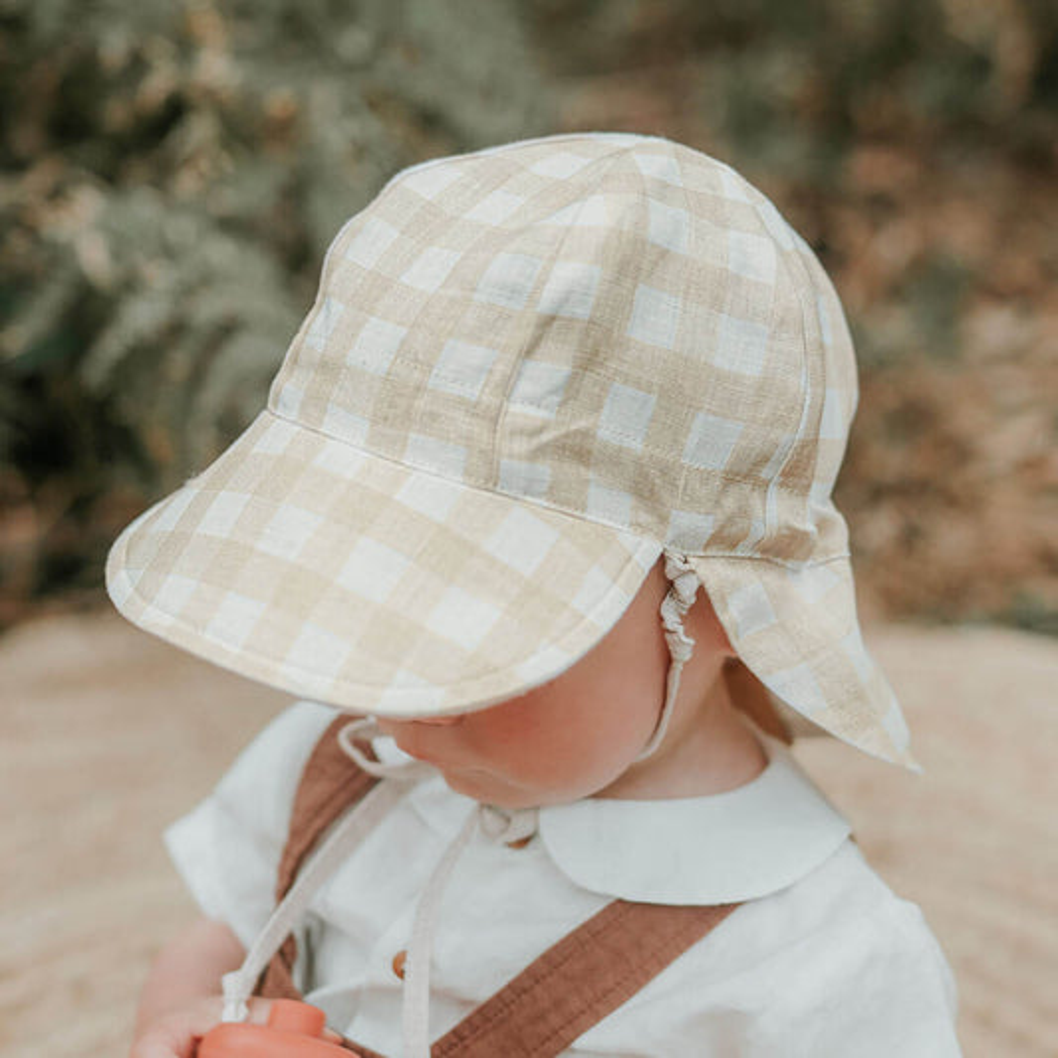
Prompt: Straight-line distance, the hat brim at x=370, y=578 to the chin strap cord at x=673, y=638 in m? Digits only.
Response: 0.094

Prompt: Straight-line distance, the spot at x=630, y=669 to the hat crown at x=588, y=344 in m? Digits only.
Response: 0.098

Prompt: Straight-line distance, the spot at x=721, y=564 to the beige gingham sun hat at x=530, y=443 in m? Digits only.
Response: 0.070

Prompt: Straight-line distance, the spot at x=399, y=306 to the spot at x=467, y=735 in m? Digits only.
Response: 0.124

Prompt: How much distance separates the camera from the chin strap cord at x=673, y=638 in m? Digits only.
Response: 0.563

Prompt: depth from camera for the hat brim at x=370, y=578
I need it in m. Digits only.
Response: 0.526

